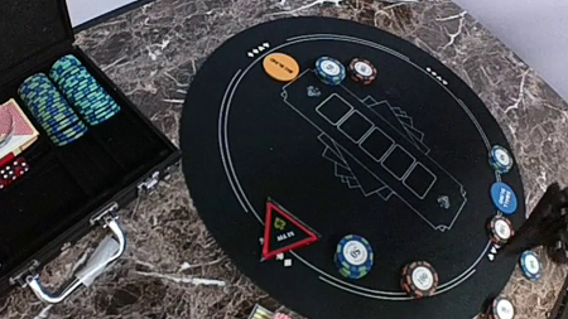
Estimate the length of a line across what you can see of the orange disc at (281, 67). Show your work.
Physical size ≈ 4.7 cm
Edges: (264, 67), (298, 67)
Size in pixels = 298 - 264 = 34 px
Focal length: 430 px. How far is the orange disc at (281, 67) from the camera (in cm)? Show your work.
Depth = focal length · physical size / size in pixels = 430 · 4.7 / 34 = 59.4 cm
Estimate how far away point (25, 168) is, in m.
0.408
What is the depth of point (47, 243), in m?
0.357
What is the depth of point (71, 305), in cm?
36.3
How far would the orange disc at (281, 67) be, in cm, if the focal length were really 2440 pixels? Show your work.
Depth = focal length · physical size / size in pixels = 2440 · 4.7 / 34 = 337.3 cm
